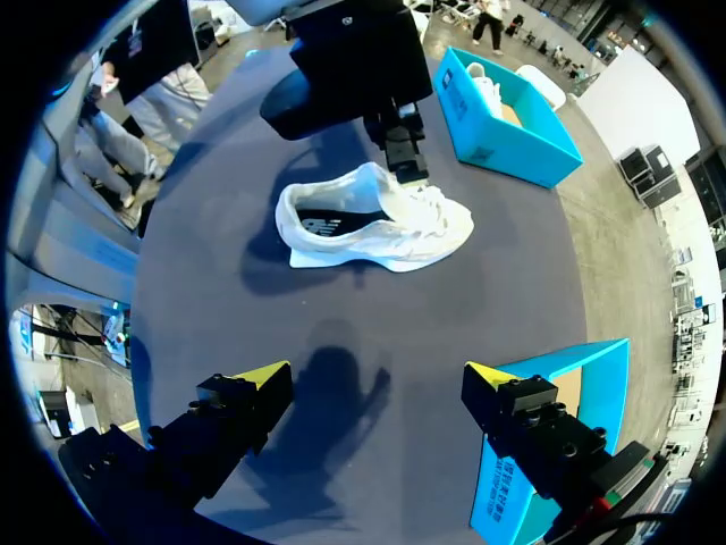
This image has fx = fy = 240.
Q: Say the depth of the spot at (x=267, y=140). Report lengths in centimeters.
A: ~38cm
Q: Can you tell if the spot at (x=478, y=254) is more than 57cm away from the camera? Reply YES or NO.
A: NO
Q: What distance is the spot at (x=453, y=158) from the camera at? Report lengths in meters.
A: ~0.44m
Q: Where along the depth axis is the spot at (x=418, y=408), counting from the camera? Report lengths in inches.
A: ~12in
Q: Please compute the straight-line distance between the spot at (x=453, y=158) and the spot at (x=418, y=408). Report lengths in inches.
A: ~19in
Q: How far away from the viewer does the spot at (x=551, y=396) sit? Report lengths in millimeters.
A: ~64mm
